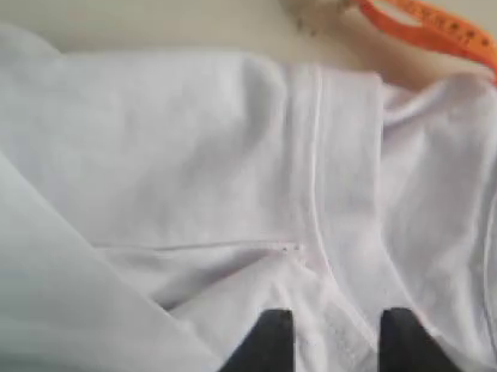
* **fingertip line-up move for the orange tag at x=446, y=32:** 3 cm right / 6 cm up.
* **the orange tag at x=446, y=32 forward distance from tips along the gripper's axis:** 7 cm.
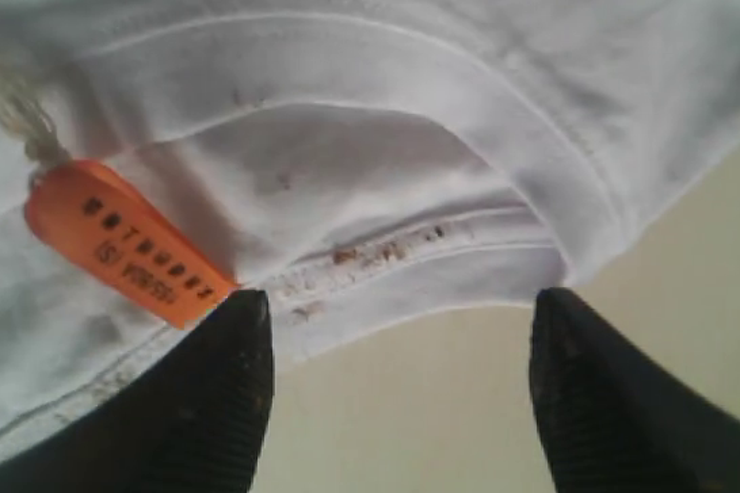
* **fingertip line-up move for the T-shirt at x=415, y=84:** 0 cm right / 4 cm up.
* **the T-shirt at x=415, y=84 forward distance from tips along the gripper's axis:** 3 cm.
